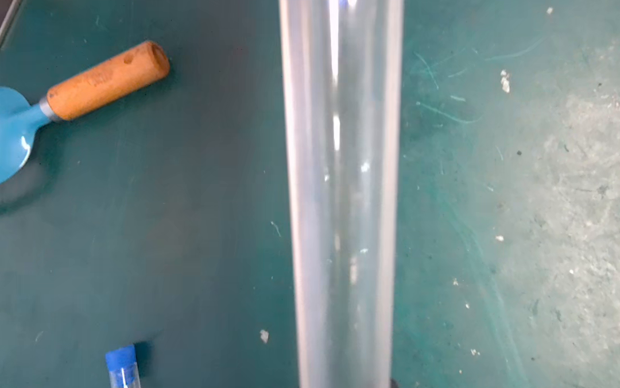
camera depth of the spot at (597, 45) (inches) ... 7.2
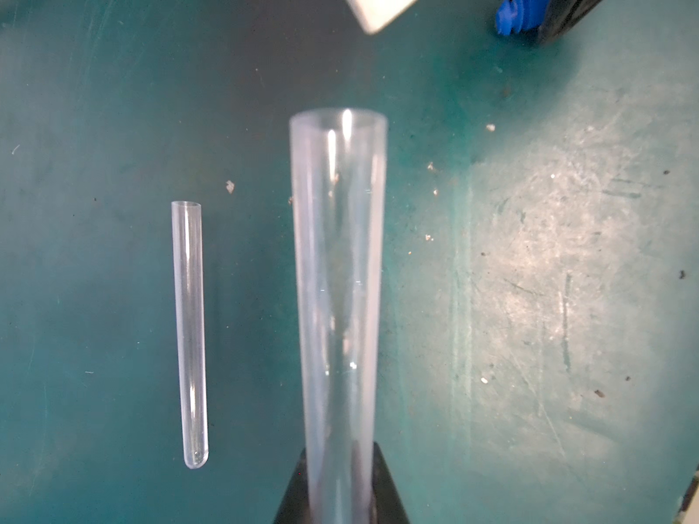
camera depth of the green mat at (559, 273) (inches) ... 5.6
